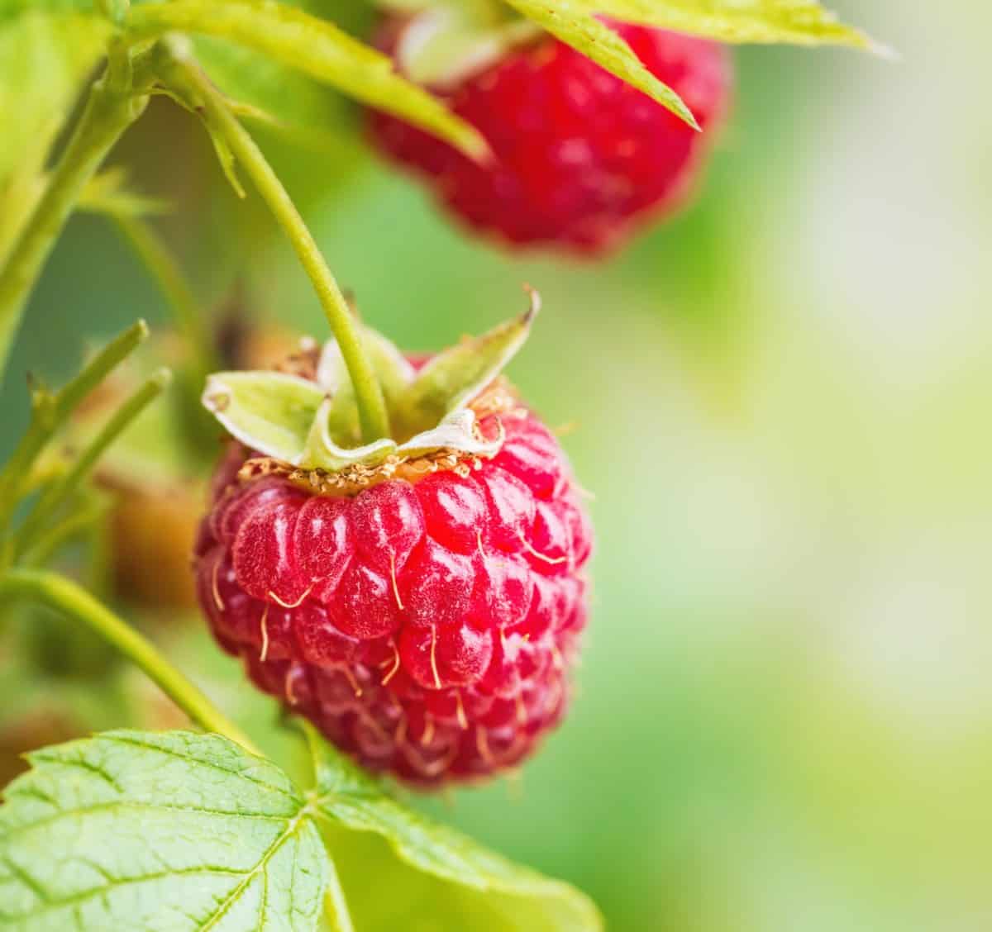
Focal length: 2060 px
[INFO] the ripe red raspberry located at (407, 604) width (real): 0.8 inches
